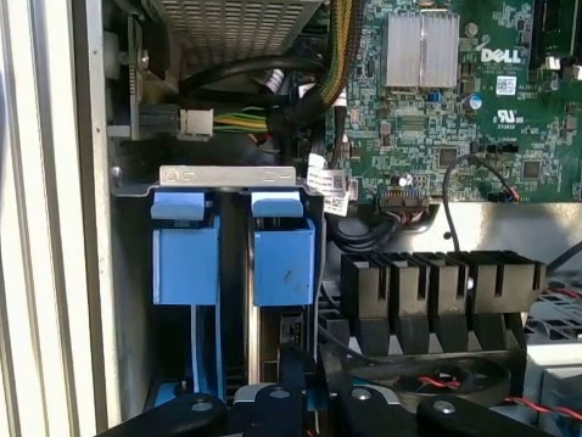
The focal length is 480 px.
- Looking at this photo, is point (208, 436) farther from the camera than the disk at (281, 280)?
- No
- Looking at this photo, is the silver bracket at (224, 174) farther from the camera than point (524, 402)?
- No
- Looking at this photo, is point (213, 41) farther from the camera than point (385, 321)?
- No
